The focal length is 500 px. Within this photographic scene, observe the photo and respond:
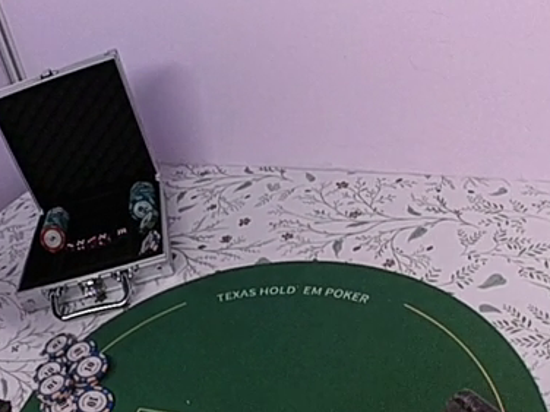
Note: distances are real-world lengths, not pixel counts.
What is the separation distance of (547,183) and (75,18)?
0.775 meters

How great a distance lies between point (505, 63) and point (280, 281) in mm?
368

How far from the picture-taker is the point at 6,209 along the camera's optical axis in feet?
2.755

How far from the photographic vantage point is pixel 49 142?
670mm

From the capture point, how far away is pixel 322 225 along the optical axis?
0.619 meters

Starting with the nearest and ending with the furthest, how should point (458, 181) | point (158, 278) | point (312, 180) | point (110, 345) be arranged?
point (110, 345) < point (158, 278) < point (458, 181) < point (312, 180)

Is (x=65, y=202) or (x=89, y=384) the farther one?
(x=65, y=202)

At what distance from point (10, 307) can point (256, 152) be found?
0.429 m

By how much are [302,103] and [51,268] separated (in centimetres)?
41.7

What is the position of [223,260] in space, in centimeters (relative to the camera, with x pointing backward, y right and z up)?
(-60.0, -6.2, -6.6)

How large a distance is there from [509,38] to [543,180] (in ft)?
0.640

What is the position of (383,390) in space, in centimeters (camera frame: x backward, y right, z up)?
(-40.0, 9.4, -15.7)

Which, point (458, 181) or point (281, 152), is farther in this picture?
point (281, 152)

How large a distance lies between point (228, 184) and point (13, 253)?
14.08 inches

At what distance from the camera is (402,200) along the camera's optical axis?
63.0cm

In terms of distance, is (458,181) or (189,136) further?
(189,136)

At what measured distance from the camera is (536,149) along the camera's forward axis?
1.900 feet

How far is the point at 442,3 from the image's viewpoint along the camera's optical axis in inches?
20.84

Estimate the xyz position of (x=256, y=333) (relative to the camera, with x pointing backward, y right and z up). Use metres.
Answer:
(-0.485, -0.017, -0.127)

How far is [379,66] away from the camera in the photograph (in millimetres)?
610

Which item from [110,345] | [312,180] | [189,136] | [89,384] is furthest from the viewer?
[189,136]

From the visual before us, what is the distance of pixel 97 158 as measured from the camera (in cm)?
70.3

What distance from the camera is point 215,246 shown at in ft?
2.062
